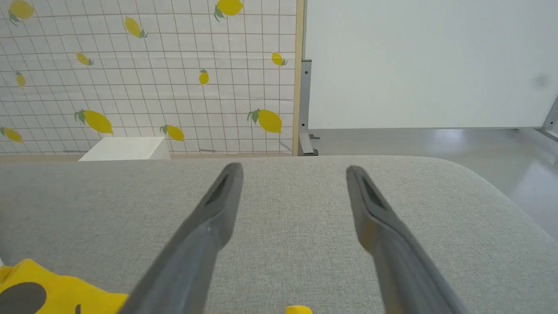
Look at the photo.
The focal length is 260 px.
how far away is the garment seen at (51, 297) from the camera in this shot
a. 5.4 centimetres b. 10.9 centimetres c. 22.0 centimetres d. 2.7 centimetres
c
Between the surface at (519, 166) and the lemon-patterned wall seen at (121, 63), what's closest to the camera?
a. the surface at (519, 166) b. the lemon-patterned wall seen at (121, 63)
b
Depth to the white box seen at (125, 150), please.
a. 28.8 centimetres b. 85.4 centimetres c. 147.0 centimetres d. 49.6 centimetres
b
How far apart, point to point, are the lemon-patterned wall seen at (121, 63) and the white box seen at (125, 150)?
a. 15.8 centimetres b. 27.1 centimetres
b
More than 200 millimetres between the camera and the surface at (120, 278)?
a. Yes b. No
a
